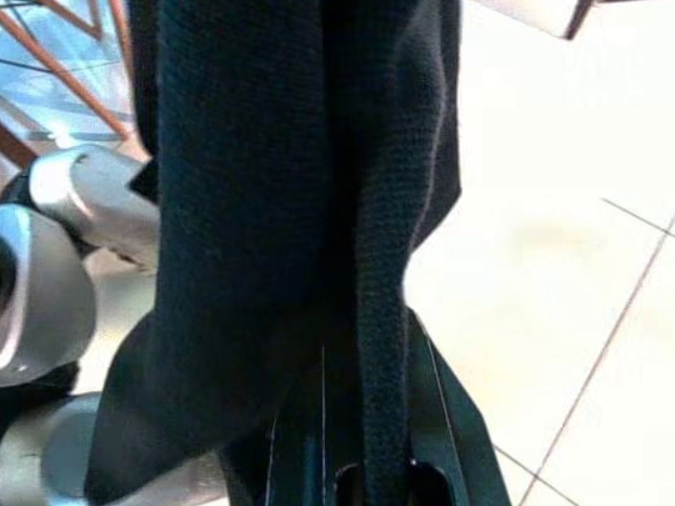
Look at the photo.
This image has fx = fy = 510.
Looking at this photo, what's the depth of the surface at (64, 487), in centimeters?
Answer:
28.8 centimeters
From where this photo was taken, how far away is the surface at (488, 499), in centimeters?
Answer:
6.3 centimeters
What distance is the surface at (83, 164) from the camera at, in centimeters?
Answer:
36.9 centimeters
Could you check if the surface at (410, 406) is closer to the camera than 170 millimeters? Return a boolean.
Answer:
True
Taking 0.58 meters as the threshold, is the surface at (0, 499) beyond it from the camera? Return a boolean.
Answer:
False
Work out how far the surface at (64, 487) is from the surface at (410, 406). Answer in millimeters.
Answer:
295 millimeters
